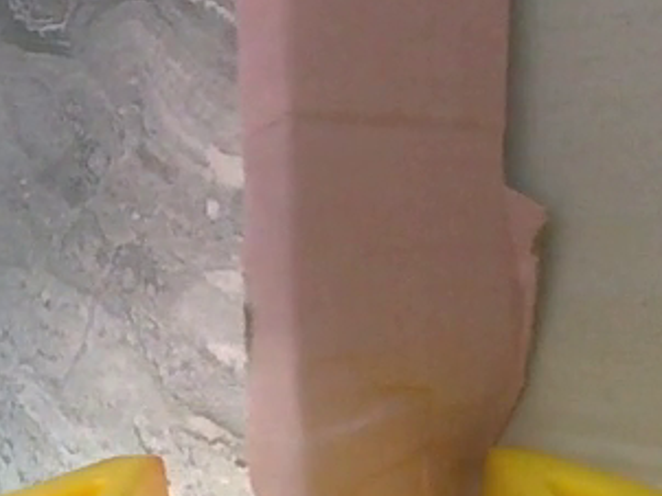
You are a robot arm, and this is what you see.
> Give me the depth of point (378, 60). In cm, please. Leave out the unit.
8.4
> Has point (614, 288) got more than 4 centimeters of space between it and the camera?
yes
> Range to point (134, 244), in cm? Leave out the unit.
12.8
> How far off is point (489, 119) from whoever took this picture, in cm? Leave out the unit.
9.3
